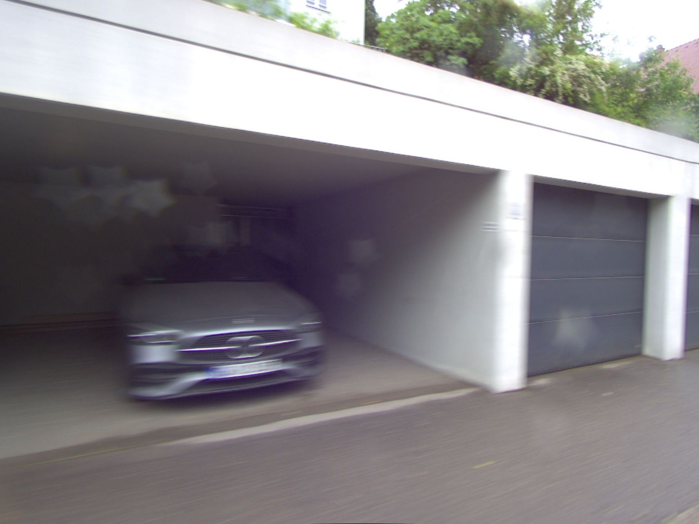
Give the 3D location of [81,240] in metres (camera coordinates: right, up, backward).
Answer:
(-4.51, 0.35, -7.44)

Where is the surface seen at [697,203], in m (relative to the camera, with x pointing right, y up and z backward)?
(5.75, 0.93, -6.90)

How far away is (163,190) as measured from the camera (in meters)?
7.98

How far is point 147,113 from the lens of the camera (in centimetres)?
288

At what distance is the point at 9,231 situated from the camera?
23.0 feet

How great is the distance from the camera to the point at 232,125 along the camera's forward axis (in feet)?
10.2

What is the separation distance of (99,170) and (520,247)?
18.7 feet

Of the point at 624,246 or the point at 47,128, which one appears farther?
the point at 624,246

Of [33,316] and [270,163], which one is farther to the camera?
[33,316]

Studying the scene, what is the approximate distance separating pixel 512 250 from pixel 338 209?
3663 millimetres

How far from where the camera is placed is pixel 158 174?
6510mm

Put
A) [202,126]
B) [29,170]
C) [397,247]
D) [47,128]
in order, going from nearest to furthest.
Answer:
[202,126] → [47,128] → [397,247] → [29,170]

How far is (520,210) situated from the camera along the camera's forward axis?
14.5 ft

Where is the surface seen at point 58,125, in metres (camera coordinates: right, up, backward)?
(-2.63, 1.19, -4.01)

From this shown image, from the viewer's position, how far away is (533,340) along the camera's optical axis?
5093 millimetres

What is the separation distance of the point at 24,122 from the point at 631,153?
665cm

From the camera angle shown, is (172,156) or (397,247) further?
(397,247)

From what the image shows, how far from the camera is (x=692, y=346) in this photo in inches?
269

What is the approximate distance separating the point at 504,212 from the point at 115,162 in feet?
15.8

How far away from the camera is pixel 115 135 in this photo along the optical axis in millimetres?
4319

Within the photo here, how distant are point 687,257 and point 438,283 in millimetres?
4879

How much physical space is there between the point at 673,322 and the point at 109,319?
353 inches

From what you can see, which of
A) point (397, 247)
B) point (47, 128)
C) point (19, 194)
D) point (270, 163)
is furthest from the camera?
point (19, 194)
